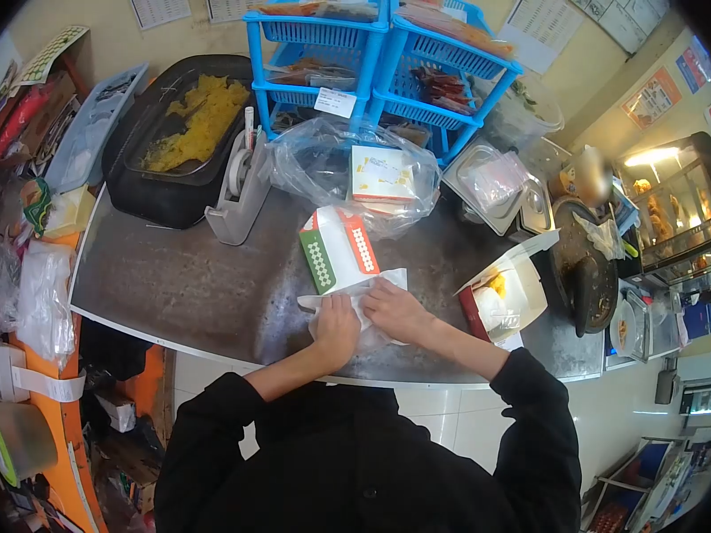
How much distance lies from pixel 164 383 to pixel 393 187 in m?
1.29

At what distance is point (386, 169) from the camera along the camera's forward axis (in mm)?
454

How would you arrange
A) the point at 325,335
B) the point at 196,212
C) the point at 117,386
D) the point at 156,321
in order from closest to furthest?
the point at 325,335 < the point at 156,321 < the point at 196,212 < the point at 117,386

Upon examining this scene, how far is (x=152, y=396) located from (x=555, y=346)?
5.265ft

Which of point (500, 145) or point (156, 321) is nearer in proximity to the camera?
point (156, 321)

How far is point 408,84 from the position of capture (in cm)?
46.5

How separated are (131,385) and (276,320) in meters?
1.25

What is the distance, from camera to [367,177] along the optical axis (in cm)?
44.4

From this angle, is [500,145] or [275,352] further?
[500,145]

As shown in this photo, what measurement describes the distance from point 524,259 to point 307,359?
1.595 feet

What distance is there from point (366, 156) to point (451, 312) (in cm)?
33.9

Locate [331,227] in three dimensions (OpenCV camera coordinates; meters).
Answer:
(-0.039, -0.063, 0.440)

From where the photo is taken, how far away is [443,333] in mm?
352

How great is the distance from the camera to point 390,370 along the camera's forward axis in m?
0.47

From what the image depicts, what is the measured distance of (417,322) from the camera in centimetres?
37.2

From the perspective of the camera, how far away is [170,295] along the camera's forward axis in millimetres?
438

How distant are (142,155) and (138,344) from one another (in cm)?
97.3

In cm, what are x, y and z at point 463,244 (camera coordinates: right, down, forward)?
(23.5, -4.7, 56.3)

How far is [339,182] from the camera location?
53.3cm

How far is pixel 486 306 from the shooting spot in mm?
465

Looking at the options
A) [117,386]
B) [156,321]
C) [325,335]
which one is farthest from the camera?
[117,386]

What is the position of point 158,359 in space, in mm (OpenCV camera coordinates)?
(-925, 437, 988)
